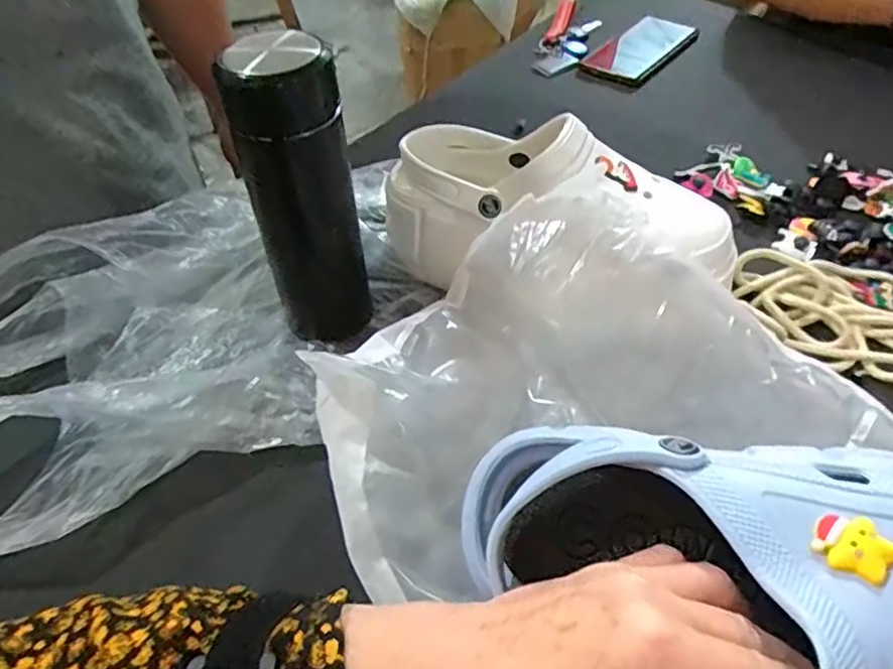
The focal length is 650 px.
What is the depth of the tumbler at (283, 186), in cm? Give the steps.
Edges: (262, 31), (346, 339)
Actual size across the line of sight ≈ 20.3 cm
Size in the image = √((346 - 262)² + (339 - 31)²) = 319 px
Distance = focal length · actual size / size in the image = 650 · 20.3 / 319 = 41.4 cm
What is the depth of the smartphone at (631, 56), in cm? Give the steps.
Edges: (579, 66), (698, 30)
Actual size across the line of sight ≈ 14.3 cm
Size in the image = √((698 - 579)² + (66 - 30)²) = 124 px
Distance = focal length · actual size / size in the image = 650 · 14.3 / 124 = 75.0 cm
